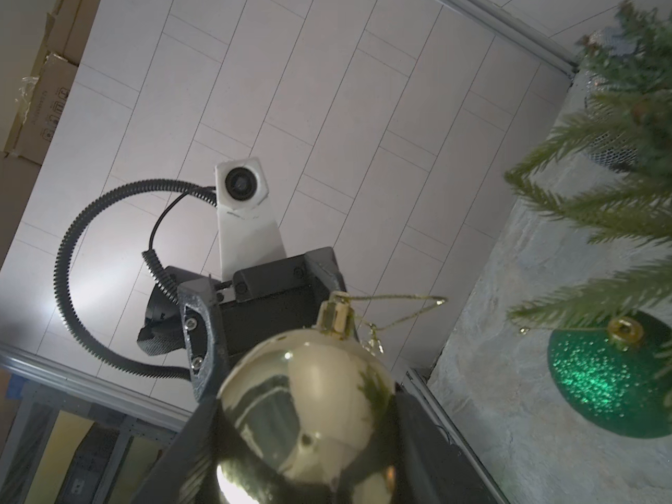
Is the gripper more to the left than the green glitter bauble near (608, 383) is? yes
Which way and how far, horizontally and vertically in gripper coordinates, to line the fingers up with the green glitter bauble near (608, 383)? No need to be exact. It's 5 inches to the right and 2 inches down.
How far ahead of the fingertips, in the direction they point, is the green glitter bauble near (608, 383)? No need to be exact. Roughly 2 inches ahead of the tips.
